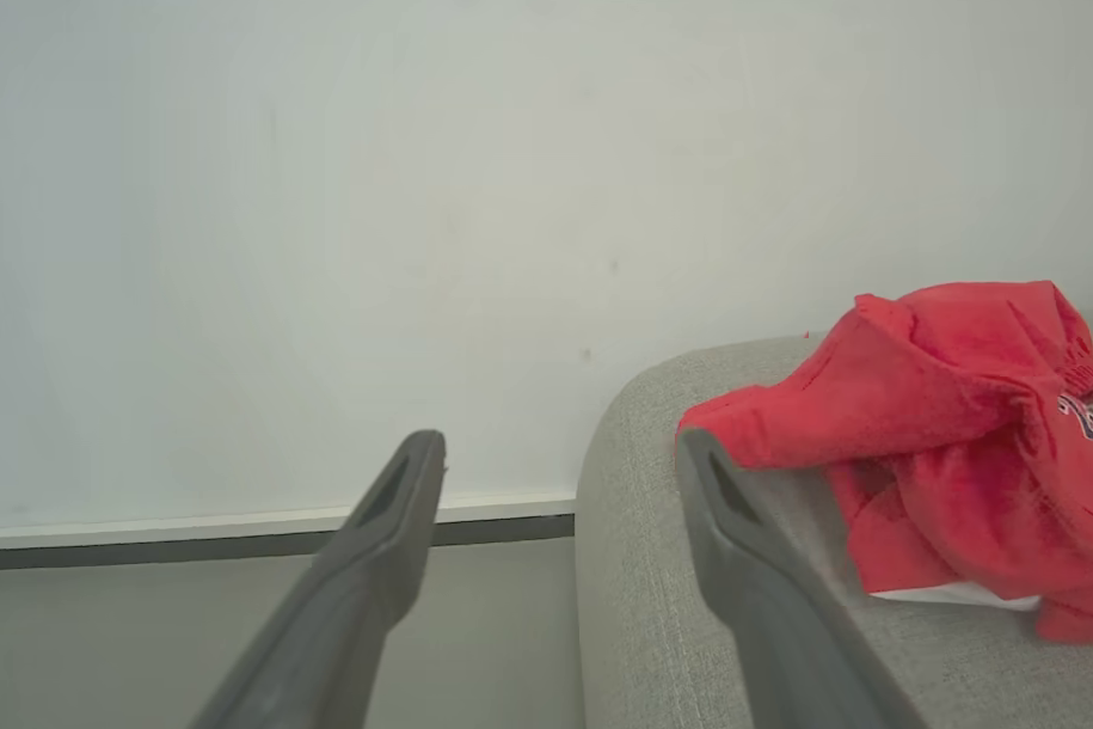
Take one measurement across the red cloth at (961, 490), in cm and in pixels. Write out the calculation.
True size ~ 13.9 cm
Edges: (844, 317), (1063, 641)
Size in the image = sqrt((1063 - 844)**2 + (641 - 317)**2) = 391 px
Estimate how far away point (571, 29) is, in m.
0.407
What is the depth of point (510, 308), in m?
0.532
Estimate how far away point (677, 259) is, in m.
0.508
